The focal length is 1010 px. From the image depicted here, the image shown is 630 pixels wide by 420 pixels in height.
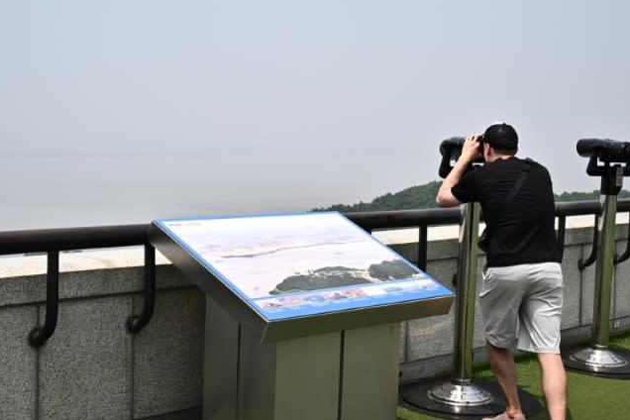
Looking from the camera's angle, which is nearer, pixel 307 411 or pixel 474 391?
pixel 307 411

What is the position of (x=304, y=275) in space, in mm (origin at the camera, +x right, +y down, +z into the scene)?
(-51, 321, 4927)

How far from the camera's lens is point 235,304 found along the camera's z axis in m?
4.58

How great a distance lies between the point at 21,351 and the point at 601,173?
178 inches

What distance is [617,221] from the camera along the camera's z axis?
902 cm

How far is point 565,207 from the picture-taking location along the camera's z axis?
7756mm

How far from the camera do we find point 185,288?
5.51m

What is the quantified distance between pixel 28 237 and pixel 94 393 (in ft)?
3.16

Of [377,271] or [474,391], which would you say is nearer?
[377,271]

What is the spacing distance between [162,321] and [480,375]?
2.80 meters

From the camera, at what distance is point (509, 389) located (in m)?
5.94

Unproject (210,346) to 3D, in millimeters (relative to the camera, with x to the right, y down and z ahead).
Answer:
(-529, 690, 5112)

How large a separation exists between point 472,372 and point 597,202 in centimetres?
180

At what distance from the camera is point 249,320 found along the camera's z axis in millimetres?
4518

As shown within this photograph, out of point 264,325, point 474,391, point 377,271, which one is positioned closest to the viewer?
point 264,325

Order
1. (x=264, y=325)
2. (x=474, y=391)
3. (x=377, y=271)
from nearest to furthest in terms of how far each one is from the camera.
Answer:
1. (x=264, y=325)
2. (x=377, y=271)
3. (x=474, y=391)

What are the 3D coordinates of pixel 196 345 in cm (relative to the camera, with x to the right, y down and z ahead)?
(-66, 75, 559)

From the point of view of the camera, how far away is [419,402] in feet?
21.2

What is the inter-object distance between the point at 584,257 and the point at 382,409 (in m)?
3.71

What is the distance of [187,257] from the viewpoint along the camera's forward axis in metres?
4.80

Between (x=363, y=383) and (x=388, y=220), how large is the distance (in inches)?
59.6

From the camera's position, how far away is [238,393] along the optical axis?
491cm

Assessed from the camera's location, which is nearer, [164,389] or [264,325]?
[264,325]
